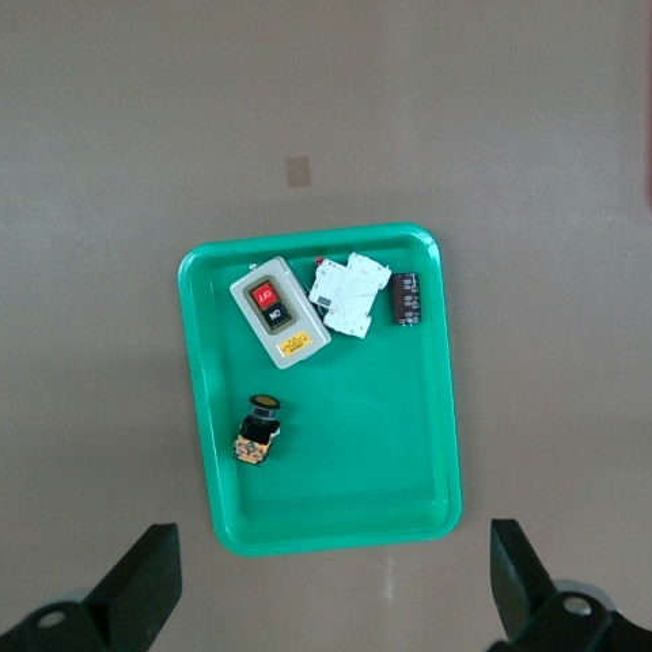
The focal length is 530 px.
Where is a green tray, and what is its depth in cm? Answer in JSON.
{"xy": [340, 523], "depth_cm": 57.1}
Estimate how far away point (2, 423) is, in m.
0.569
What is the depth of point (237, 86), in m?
0.524
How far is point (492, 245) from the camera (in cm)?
54.3
